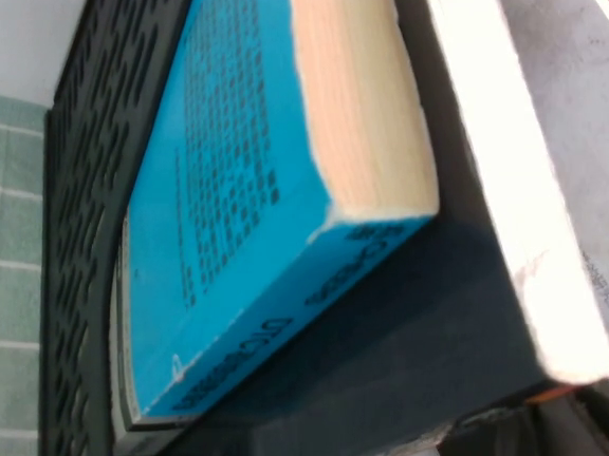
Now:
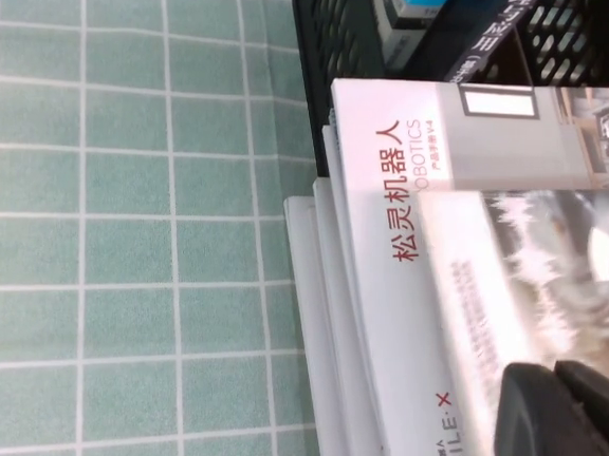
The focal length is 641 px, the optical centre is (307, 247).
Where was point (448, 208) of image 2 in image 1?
out of view
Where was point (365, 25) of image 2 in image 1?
[100, 387]
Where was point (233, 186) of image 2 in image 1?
out of view
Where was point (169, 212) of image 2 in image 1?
out of view
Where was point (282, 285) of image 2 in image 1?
out of view
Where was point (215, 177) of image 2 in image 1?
out of view
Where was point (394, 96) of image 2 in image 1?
out of view
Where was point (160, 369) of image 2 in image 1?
out of view
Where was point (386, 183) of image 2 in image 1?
out of view
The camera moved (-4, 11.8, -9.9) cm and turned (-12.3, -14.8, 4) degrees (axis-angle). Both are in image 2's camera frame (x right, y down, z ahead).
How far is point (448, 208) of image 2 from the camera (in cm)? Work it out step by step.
In image 1: out of view, so can't triangulate
Estimated depth ≈ 28.9 cm
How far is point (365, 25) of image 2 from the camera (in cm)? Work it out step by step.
In image 1: (100, 387)
Lens distortion: small
With the camera's turn undone = (100, 387) rotated by (12.3, 14.8, -4) degrees = (280, 251)
Shift in y = 251 − 25 = 226 px
Pixels from centre = 251 − 247 = 4 px
Depth = (focal length × move down − pixels from centre × move ahead) / shift = (641 × 11.8 − 4 × (-9.9)) / 226 = (7563.8 − (-39.6)) / 226 = 7603.4 / 226 = 33.6 cm
